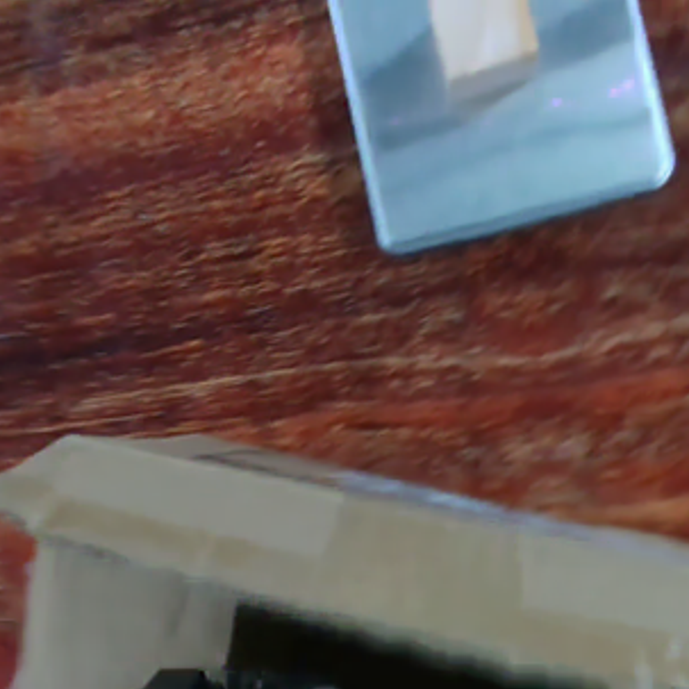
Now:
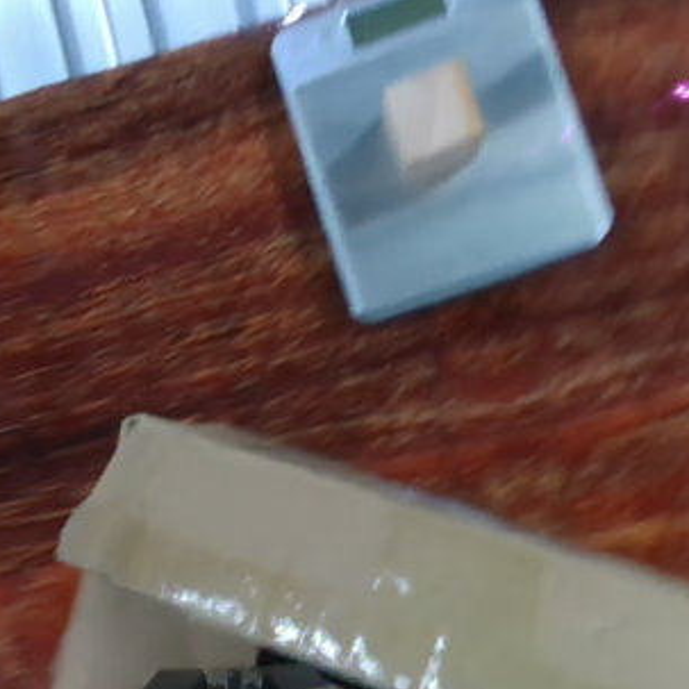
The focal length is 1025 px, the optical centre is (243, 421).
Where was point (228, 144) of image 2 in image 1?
[261, 46]
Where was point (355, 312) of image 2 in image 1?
[383, 242]
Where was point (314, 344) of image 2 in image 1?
[336, 273]
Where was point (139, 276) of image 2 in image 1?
[155, 184]
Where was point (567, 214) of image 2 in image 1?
[626, 152]
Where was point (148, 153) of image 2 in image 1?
[174, 50]
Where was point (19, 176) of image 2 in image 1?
[35, 65]
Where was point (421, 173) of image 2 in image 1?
[467, 93]
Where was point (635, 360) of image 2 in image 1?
[686, 321]
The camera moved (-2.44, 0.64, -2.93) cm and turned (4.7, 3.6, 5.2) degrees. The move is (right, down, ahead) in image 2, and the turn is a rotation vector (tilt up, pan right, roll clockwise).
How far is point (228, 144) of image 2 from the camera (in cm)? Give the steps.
In image 1: (261, 46)
Lens distortion: small
With the camera's turn undone = (261, 46) rotated by (-4.7, -3.6, -5.2) degrees = (167, 141)
Shift in x = 167 − 228 = -61 px
Pixels from centre = 167 − 243 = -76 px
Depth = (focal length × move right − pixels from centre × move ahead) ÷ shift = (1025 × (-2.44) − (-76) × (-2.93)) ÷ (-61) = (-2501 − 222.68) ÷ (-61) = -2723.68 ÷ (-61) = 44.7 cm
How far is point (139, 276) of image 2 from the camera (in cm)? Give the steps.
In image 1: (155, 184)
Lens distortion: small
With the camera's turn undone = (155, 184) rotated by (-4.7, -3.6, -5.2) degrees = (74, 281)
Shift in x = 74 − 139 = -65 px
Pixels from centre = 74 − 243 = -169 px
Depth = (focal length × move right − pixels from centre × move ahead) ÷ shift = (1025 × (-2.44) − (-169) × (-2.93)) ÷ (-65) = (-2501 − 495.17) ÷ (-65) = -2996.17 ÷ (-65) = 46.1 cm
